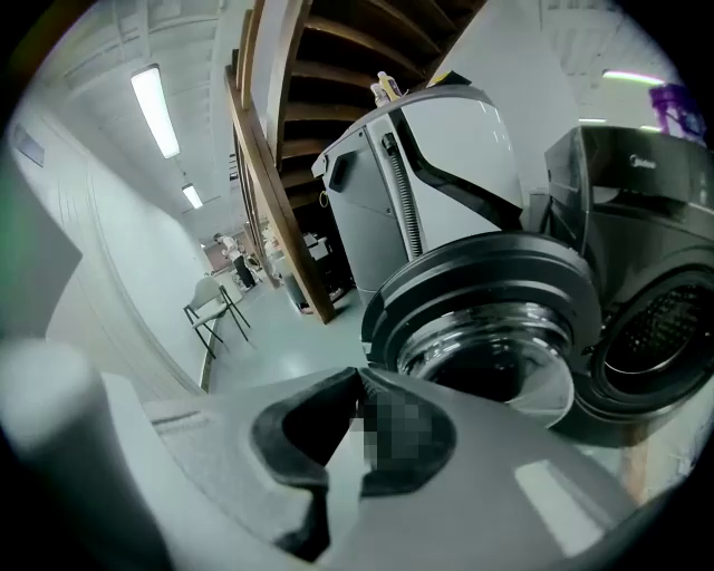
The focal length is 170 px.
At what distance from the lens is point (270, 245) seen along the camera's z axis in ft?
4.825

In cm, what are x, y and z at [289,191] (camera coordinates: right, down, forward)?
(-62.4, -85.0, 133.8)

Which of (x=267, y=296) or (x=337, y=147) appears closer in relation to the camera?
(x=337, y=147)

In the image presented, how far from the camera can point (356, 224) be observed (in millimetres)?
587

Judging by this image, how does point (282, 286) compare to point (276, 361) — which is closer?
point (276, 361)

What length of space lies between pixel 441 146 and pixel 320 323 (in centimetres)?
142.5

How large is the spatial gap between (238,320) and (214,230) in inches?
125.80

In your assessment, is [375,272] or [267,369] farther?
[267,369]

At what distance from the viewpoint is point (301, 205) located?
147.2cm

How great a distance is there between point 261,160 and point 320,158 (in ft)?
2.408

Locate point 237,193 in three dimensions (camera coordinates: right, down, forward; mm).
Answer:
(-3127, -2375, 3464)

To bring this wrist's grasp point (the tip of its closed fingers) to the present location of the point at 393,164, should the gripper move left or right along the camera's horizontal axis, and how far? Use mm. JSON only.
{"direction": "right", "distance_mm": 101}

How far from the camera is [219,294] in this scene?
1.516 meters

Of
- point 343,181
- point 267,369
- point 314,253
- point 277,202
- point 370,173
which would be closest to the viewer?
point 370,173

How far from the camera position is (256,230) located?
205.9 cm

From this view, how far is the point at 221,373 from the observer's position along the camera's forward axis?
122.0 cm

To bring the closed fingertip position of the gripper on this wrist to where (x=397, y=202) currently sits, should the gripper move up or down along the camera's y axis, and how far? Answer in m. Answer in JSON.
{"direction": "up", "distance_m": 0.294}

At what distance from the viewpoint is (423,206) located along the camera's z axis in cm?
41.9

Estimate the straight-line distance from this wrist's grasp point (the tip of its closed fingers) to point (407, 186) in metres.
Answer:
0.469

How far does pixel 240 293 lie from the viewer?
3275 mm

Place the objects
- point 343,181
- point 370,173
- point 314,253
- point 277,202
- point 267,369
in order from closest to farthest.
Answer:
point 370,173
point 343,181
point 277,202
point 267,369
point 314,253

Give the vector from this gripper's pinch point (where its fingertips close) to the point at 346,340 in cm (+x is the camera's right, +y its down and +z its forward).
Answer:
(-8.3, 33.4, 105.3)

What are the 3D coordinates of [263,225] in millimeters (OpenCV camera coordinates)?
(-1242, -786, 1969)

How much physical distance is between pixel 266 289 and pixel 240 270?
109.7 centimetres

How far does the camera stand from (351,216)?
582mm

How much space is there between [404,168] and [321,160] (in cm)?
32.7

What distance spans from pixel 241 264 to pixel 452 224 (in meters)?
4.332
